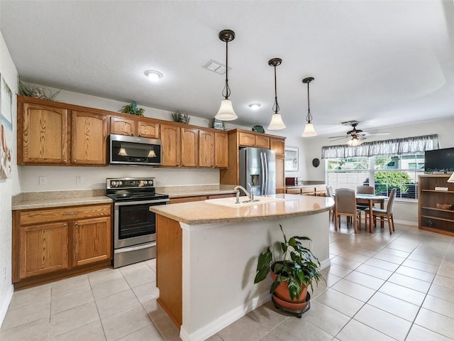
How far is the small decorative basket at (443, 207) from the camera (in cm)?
423.0
